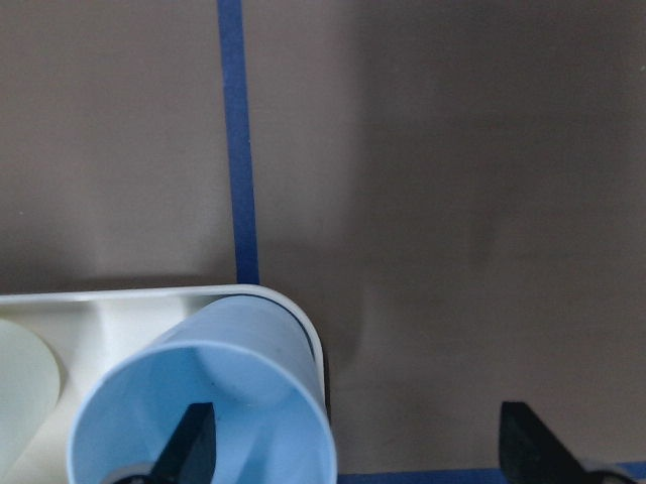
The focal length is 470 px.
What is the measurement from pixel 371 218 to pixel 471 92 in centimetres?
6.8

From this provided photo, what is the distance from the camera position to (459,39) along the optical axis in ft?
0.642

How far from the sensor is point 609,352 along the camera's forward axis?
219 mm

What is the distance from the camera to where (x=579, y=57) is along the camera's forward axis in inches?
7.76

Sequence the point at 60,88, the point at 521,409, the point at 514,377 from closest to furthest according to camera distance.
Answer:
the point at 521,409 → the point at 60,88 → the point at 514,377

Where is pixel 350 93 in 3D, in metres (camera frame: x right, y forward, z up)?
(0.011, 0.199, 0.064)

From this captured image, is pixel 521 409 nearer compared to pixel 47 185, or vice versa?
pixel 521 409

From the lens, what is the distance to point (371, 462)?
0.227 meters

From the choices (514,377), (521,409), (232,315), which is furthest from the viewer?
(514,377)

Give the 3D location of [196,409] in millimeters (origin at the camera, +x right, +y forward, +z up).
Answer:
(-38, 138, -49)

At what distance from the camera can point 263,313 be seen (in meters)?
0.182

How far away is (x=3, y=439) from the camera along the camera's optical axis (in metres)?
0.169

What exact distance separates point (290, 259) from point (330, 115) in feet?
0.215

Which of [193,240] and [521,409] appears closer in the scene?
[521,409]

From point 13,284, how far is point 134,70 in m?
0.111

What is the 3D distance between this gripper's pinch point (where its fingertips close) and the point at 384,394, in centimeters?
6.5

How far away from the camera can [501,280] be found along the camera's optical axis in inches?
8.38

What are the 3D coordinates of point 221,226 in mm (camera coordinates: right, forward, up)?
(-46, 207, 8)

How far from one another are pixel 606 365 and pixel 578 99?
0.123 m

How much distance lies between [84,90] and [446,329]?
0.190 metres

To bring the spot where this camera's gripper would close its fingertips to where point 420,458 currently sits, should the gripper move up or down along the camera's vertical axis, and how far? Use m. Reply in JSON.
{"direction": "down", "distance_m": 0.047}

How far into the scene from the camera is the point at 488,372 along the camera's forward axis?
0.220 meters

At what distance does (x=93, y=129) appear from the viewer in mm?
200

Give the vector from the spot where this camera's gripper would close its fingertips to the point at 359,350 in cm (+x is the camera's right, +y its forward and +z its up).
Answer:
(0.4, 5.8, 0.8)

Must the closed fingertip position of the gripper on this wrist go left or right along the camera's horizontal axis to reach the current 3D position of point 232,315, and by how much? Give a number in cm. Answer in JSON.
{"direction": "left", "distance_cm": 4.6}

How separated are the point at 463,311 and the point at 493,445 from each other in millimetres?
70

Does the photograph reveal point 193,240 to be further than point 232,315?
Yes
